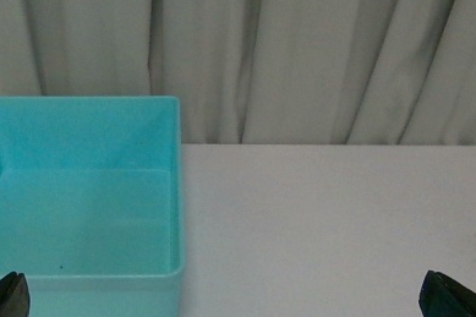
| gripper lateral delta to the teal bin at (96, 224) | 92mm left |
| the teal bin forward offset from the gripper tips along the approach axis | 356mm |
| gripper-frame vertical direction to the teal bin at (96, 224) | down |
